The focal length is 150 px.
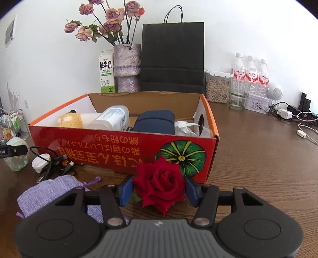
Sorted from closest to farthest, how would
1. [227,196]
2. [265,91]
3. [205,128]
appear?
[227,196]
[205,128]
[265,91]

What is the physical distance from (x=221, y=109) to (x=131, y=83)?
0.41 metres

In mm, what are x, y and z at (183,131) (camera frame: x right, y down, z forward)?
(46, -23, 279)

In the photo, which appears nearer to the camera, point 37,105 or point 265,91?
point 265,91

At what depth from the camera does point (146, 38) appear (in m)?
0.50

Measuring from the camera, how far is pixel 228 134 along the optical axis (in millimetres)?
325

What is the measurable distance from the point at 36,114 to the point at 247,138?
1.67 meters

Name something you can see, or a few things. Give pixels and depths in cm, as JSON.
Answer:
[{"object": "white cap", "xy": [40, 163], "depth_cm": 20.0}, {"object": "box", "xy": [111, 148], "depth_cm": 18.5}, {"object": "lilac cloth pouch", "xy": [50, 190], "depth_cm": 12.3}, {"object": "navy pouch", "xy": [154, 123], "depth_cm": 23.3}, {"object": "jar", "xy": [216, 87], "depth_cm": 53.0}, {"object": "red rose", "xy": [159, 183], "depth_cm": 12.3}]

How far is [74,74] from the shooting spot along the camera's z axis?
77.6cm

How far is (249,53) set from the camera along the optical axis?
0.49 metres

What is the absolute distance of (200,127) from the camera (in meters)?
0.28

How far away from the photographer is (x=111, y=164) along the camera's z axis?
20.3 centimetres

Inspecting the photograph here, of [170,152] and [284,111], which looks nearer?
[170,152]

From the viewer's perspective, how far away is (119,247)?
0.131ft

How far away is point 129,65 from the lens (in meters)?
0.57

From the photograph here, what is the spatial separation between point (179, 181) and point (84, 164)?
0.574 feet

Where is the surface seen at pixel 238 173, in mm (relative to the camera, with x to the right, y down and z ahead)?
(125, 47, 208)

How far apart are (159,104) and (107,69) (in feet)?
1.41
